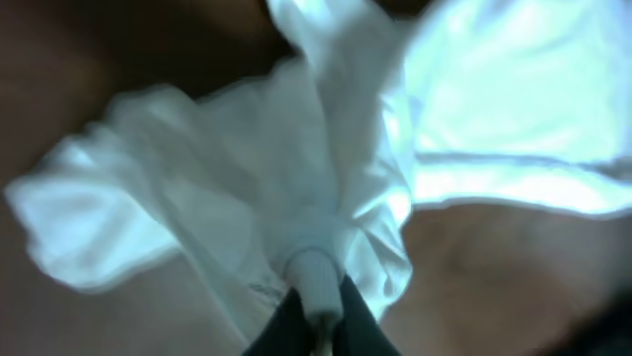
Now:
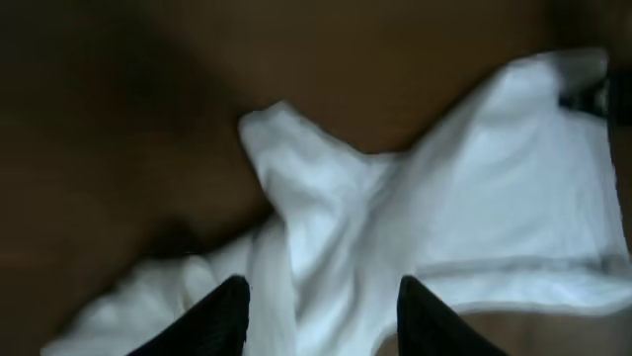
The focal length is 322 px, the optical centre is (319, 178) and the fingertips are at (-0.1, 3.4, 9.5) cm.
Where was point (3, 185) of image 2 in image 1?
out of view
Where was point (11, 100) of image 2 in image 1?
out of view
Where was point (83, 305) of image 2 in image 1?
[50, 145]
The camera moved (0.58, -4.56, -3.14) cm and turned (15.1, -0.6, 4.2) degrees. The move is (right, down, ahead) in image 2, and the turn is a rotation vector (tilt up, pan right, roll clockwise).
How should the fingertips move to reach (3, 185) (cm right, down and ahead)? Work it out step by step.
Match in image 1: out of view, so can't triangulate
Depth by eye ≈ 21.6 cm
Right of the camera ≈ -21.5 cm
Down from the camera ≈ 0.4 cm
Offset = (right, down, depth) − fingertips = (-21.5, 0.4, 21.6) − (-0.1, 3.4, 9.5) = (-21.4, -3.0, 12.1) cm
Between the fingers? no
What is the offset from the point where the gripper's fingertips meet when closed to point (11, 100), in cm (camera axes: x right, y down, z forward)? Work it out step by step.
Match in image 1: out of view, so can't triangulate
Depth by eye ≈ 22.5 cm
Right of the camera ≈ -21.8 cm
Down from the camera ≈ -5.6 cm
Offset = (right, down, depth) − fingertips = (-21.8, -5.6, 22.5) − (-0.1, 3.4, 9.5) = (-21.7, -9.0, 13.0) cm
Between the fingers? no
